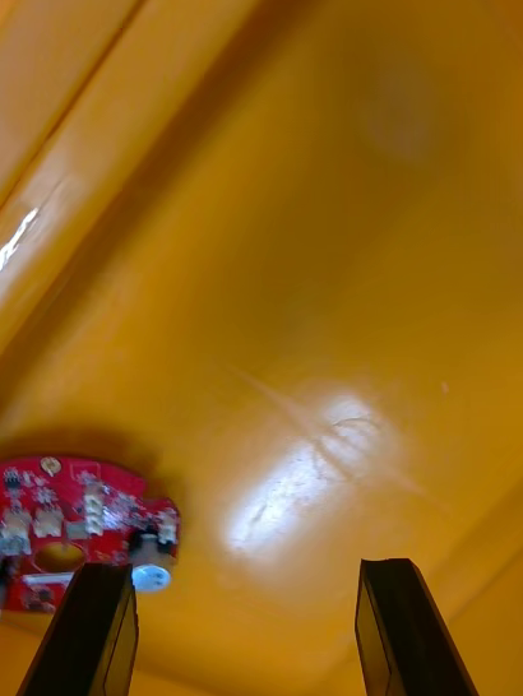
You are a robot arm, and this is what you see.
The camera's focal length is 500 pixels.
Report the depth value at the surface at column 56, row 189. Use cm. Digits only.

9.5

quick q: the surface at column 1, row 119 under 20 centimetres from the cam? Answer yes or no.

Yes.

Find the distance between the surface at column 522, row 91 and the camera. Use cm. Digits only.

17.3

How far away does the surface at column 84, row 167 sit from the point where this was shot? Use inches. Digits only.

3.7

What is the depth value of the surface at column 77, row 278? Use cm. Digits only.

16.5

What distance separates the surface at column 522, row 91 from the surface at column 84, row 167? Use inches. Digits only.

6.2

